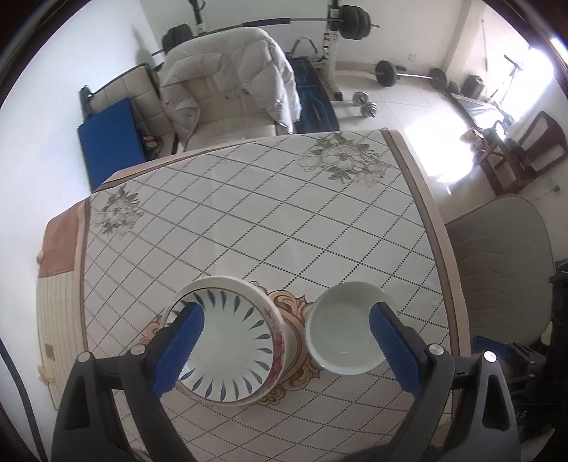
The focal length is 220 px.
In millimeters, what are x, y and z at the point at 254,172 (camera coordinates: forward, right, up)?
(420, -62, 140)

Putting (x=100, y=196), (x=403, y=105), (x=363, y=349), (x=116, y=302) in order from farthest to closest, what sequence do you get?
(x=403, y=105) > (x=100, y=196) > (x=116, y=302) > (x=363, y=349)

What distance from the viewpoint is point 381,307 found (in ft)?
0.35

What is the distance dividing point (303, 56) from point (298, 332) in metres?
2.14

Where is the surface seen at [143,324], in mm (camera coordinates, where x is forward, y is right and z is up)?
(337, -276, -160)

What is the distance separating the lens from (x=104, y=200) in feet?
1.43

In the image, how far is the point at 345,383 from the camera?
294 millimetres

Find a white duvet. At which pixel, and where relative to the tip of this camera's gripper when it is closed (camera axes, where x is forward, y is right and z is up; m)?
(227, 81), offset (0.564, -0.237, 0.697)

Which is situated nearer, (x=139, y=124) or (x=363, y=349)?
(x=363, y=349)

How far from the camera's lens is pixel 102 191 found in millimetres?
439

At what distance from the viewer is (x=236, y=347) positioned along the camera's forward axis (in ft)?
0.99

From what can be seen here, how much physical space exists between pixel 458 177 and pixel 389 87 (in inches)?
44.02

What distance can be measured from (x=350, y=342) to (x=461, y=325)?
0.846 ft

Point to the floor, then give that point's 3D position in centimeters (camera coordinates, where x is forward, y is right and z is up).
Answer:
(408, 97), at (151.9, 119.8, 140.2)

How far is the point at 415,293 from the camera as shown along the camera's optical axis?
331mm

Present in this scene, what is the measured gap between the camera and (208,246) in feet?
1.24

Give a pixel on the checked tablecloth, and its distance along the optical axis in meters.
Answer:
[249, 214], 0.392 meters

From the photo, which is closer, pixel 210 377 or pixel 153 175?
pixel 210 377

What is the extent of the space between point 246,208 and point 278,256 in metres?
0.11

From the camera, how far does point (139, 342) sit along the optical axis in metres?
0.33

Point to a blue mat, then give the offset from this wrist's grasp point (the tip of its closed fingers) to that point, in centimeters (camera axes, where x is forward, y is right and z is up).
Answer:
[114,141], offset (55.2, -77.5, 49.1)
